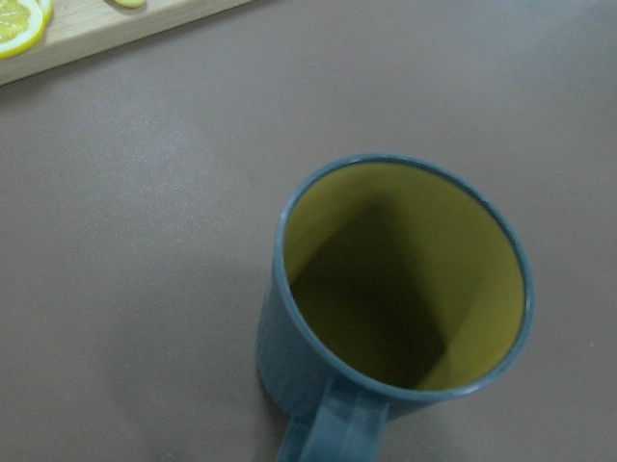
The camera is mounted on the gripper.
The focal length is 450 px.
Range to the spot at (121,212)? Roughly is fine. Tell me briefly.
Answer: I'd say 23 cm.
The spot at (441,49) — depth? Roughly is fine. Tell me briefly.
Answer: Roughly 37 cm from the viewpoint.
Can you measure the spot at (608,408) to the spot at (255,219)? Roughly is fine. Tell me briefly.
Answer: Best guess: 21 cm.
What's the depth of the spot at (146,339) in this frame? Roughly is fine. Tell me briefly.
Answer: Around 20 cm.
which is nearer, the spot at (364,209) or the spot at (608,408)
Tell me briefly.
Answer: The spot at (364,209), it seems.
